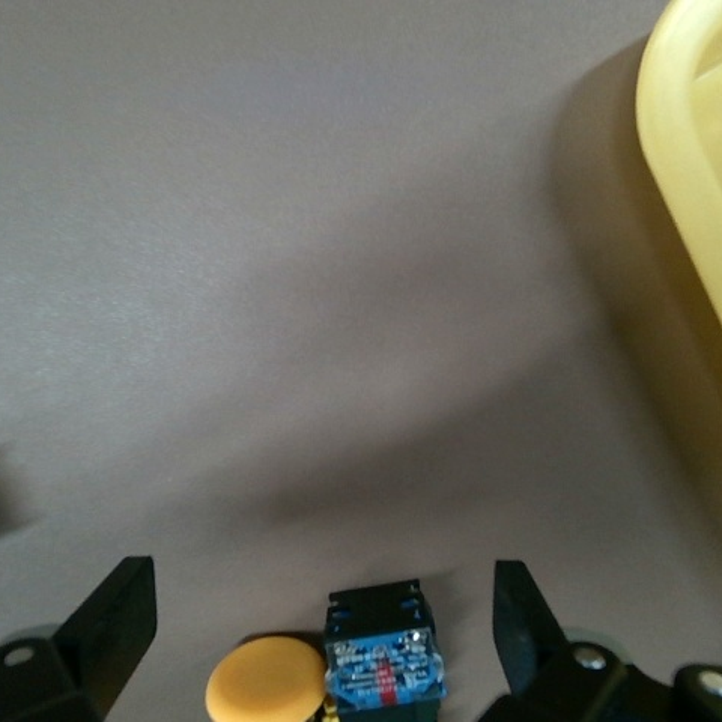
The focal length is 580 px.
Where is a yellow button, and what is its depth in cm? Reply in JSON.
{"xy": [269, 680], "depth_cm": 18.4}
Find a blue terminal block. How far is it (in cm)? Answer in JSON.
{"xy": [384, 677], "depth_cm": 18.0}
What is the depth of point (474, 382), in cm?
19.2
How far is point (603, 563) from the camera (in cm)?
20.4
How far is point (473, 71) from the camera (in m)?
0.176
